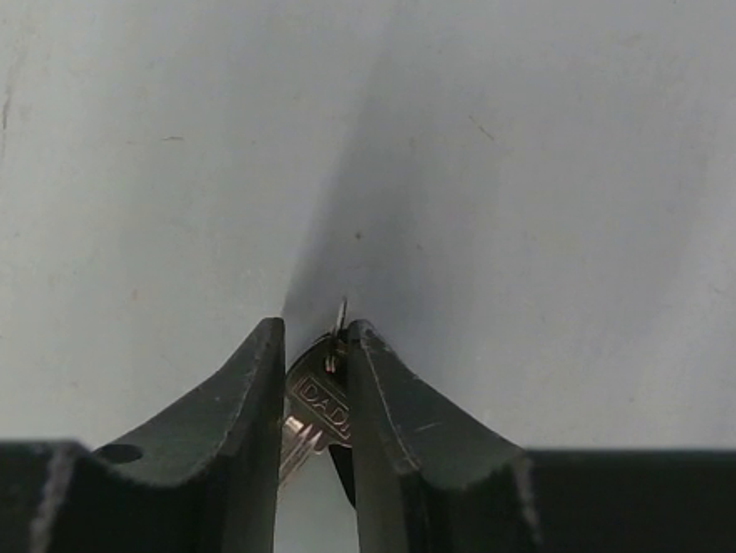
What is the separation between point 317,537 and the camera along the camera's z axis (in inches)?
6.27

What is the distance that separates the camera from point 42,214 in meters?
0.159

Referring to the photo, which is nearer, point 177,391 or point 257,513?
point 257,513

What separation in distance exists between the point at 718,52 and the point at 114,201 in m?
0.146

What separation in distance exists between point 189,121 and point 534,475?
14.2cm

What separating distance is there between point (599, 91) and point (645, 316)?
5.3 centimetres

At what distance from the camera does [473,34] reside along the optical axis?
153 mm

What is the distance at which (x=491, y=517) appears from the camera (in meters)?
0.038

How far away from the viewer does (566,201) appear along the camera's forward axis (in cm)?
15.4

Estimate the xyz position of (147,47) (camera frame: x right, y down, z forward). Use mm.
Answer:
(-55, -57, 157)

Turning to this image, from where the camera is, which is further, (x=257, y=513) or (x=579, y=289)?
(x=579, y=289)

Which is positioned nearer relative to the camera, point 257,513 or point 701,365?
point 257,513

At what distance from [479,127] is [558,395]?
0.065 m

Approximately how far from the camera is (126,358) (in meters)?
0.160

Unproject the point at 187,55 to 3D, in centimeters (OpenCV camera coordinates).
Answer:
(-4.4, -5.4, 15.6)

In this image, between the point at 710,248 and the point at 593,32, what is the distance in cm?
5.6

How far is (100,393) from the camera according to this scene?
160 mm

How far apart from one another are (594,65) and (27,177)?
141mm

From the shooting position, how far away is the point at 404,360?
157 mm

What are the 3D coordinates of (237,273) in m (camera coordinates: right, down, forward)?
(-0.032, -0.001, 0.158)

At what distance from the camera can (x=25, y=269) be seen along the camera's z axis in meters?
0.160
